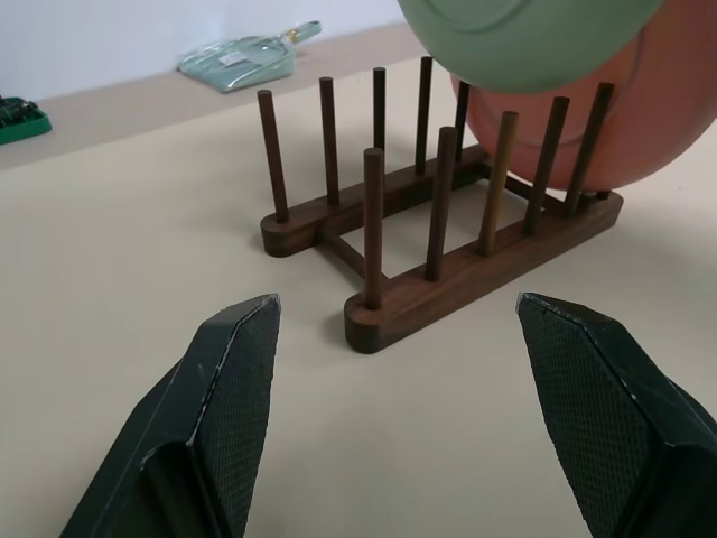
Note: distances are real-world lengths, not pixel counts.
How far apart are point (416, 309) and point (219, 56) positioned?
534mm

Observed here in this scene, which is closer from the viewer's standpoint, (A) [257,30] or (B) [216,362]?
(B) [216,362]

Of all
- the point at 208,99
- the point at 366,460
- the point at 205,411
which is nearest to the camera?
the point at 205,411

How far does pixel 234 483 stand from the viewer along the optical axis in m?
0.069

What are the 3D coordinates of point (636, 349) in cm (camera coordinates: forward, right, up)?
(7.0, 4.5, -1.2)

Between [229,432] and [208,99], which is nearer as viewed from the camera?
[229,432]

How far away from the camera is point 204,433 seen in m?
0.060

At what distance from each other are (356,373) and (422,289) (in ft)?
0.173

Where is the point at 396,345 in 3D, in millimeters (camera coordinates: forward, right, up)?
(209, 18, -35)

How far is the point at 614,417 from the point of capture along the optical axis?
0.066 metres

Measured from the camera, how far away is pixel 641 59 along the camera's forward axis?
8.33 inches

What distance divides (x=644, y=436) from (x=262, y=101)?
0.701ft

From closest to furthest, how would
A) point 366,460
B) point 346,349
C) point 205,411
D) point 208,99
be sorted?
point 205,411, point 366,460, point 346,349, point 208,99

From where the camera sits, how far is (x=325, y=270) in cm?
25.5

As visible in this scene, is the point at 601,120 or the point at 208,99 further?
the point at 208,99

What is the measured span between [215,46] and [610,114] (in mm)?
560

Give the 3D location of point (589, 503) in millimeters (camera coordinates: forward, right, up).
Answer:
(73, 39, -39)

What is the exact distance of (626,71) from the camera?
21.9 cm

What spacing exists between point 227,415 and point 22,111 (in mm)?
524

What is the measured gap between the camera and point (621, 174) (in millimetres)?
255

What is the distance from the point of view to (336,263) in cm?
26.1

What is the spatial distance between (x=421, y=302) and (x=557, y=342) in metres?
0.125

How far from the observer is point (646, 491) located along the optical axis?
61mm
